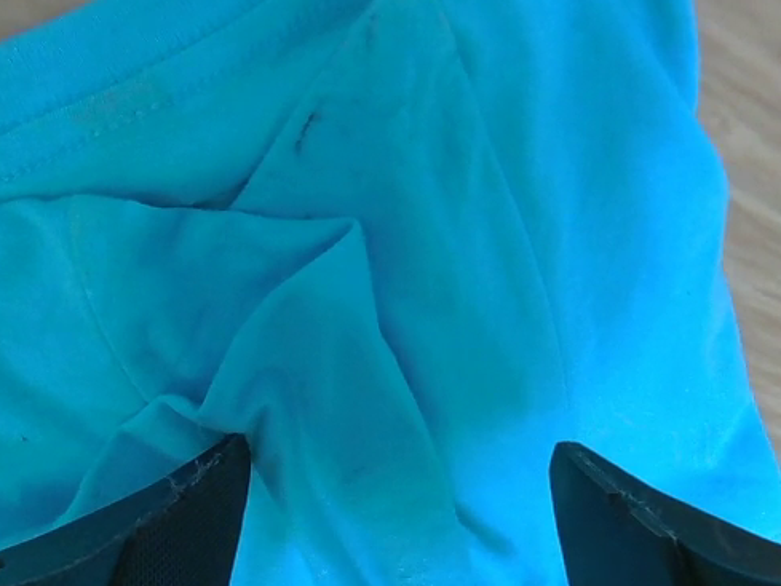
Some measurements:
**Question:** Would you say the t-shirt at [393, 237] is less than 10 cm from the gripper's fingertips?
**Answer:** Yes.

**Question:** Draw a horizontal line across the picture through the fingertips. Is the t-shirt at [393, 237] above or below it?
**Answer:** Above.

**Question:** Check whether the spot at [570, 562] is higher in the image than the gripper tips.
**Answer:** No.

